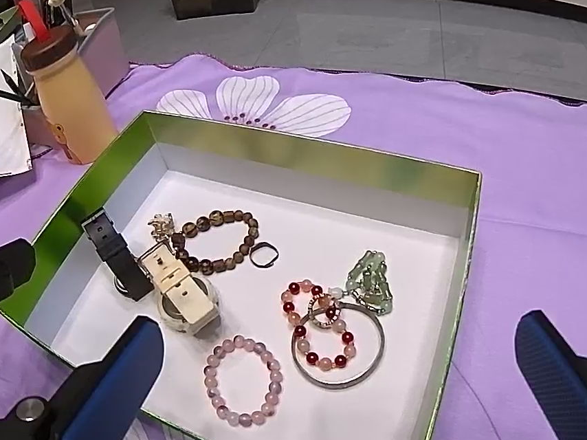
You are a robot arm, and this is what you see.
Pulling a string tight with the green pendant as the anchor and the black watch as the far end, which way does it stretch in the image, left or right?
Left
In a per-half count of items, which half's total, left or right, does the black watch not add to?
Right
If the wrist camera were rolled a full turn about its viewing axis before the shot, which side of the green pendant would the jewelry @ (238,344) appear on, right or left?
Left
